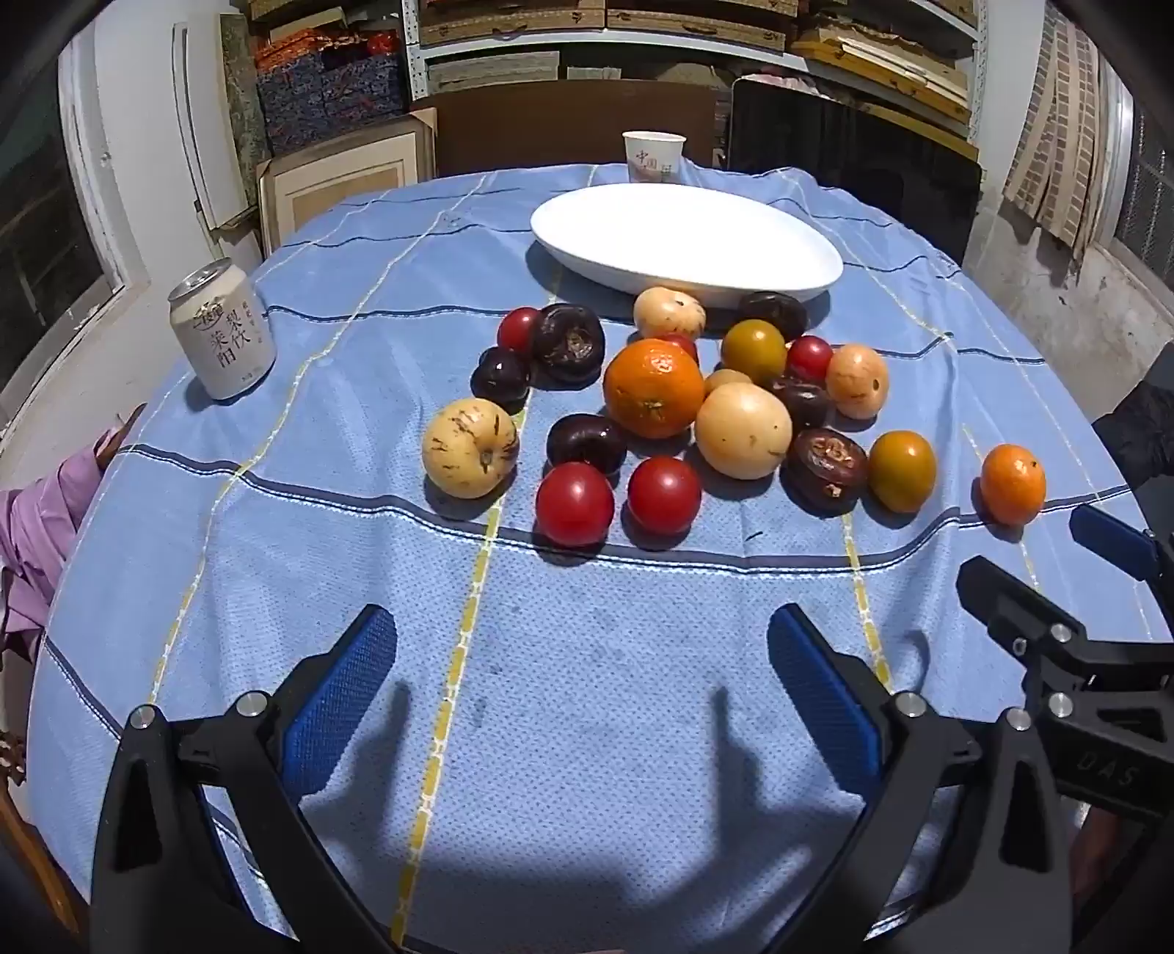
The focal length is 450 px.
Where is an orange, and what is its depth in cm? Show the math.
Location: (654, 389)
Edges: (615, 356), (692, 422)
Span in pixels = sqrt((692 - 615)**2 + (422 - 356)**2) = 101 px
Real span ~ 4.4 cm
Distance = focal length * real span / span in pixels = 450 * 4.4 / 101 = 19.6 cm
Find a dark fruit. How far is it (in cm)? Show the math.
Location: (593, 439)
Edges: (548, 435), (627, 448)
Span in pixels = sqrt((627 - 548)**2 + (448 - 435)**2) = 80 px
Real span ~ 3.3 cm
Distance = focal length * real span / span in pixels = 450 * 3.3 / 80 = 18.6 cm
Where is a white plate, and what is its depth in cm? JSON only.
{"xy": [629, 236], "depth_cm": 36.0}
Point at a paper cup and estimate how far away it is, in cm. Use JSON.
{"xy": [654, 153], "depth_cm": 40.3}
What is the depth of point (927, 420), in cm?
22.1
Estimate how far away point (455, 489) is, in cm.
17.5
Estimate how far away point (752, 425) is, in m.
0.172
